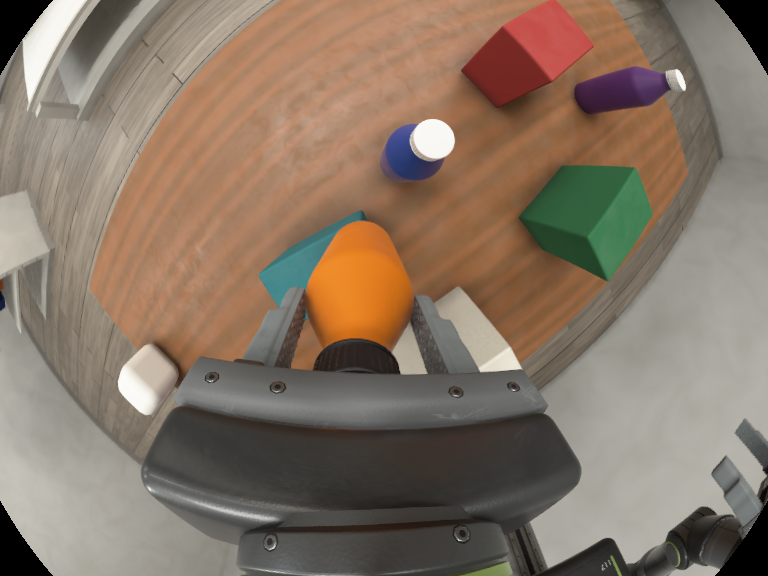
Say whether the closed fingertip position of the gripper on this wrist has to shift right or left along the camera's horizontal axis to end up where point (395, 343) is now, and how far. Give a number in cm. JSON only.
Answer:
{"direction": "right", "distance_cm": 2.1}

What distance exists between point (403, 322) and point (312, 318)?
0.157 ft

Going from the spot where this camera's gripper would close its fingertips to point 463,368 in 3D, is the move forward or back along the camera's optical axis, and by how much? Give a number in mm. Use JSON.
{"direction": "back", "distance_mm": 63}

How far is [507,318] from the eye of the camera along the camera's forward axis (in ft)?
1.62

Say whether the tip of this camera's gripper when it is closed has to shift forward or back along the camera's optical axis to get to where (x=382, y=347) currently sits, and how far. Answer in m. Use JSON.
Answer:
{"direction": "back", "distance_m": 0.068}

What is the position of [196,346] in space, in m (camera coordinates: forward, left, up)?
(0.475, 0.416, -0.130)

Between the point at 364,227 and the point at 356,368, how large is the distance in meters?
0.17

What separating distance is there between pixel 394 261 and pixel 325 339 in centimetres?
6.4

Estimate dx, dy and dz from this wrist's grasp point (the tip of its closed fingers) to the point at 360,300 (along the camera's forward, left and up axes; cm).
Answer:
(-4.4, -0.5, 0.5)

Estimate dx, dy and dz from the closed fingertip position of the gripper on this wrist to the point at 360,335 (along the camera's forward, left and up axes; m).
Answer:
(-0.062, -0.006, -0.008)

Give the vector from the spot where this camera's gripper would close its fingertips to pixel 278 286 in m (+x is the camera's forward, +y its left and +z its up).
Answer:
(0.133, 0.110, 0.013)

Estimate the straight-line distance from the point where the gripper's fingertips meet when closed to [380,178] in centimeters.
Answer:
28.6

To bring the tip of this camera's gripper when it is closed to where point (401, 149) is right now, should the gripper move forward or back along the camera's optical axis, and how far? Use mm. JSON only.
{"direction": "forward", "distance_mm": 65}

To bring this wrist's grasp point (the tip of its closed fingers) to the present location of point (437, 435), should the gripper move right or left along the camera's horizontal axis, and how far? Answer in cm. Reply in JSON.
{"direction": "right", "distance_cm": 2.8}

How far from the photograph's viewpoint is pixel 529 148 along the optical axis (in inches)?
14.67

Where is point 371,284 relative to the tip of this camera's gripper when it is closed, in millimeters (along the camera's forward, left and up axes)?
(-34, -9, 13)

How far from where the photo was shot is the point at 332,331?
0.361 feet

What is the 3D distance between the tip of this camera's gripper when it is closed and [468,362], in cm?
8.0

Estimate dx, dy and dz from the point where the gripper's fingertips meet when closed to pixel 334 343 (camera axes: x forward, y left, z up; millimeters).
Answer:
(-70, 3, -9)

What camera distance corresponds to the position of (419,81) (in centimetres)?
32.7
